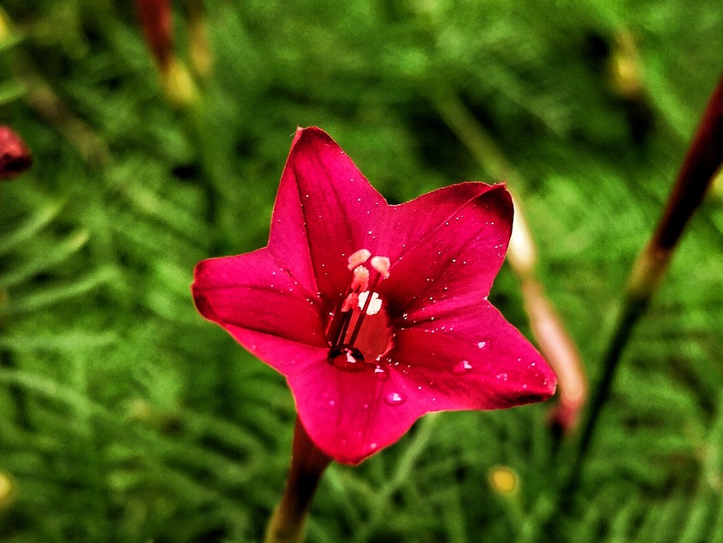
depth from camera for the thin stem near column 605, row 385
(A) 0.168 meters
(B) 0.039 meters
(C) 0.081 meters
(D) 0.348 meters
C
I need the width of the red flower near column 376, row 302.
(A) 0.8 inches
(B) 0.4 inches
A
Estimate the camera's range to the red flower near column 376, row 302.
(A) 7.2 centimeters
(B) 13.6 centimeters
A
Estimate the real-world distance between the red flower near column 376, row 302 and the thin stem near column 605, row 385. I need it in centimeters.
1.9 centimeters
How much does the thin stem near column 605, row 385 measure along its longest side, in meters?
0.015 meters
